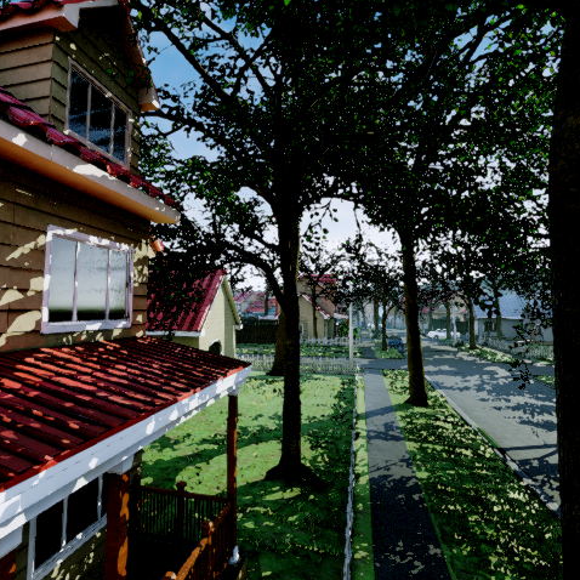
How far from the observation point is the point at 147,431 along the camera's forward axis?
3391 millimetres

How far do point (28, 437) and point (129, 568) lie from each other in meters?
4.92

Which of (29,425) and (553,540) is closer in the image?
(29,425)

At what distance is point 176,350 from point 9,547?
13.9 ft

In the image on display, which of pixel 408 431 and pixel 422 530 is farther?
pixel 408 431

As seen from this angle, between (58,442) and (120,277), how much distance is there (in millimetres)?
4261

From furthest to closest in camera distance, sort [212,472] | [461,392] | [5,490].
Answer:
1. [461,392]
2. [212,472]
3. [5,490]

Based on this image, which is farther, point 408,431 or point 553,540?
point 408,431

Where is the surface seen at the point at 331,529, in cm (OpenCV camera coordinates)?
(80, 488, 832)

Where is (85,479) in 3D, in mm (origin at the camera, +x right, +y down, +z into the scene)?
(-1455, 1341, 2685)

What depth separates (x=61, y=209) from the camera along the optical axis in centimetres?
491

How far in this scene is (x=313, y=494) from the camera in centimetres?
975

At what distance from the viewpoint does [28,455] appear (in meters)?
2.26

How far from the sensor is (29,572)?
451cm

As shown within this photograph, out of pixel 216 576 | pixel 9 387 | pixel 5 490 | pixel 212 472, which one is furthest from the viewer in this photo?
pixel 212 472

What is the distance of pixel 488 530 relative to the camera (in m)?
8.78

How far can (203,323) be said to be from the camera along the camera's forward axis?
18999mm

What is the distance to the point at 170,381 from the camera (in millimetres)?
4568

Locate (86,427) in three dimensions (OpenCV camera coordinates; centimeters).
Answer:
(-155, 105, 287)

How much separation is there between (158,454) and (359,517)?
244 inches

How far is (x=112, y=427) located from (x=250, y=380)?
72.9 ft

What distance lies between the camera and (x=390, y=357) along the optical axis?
129 ft

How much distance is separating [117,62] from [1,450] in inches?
245
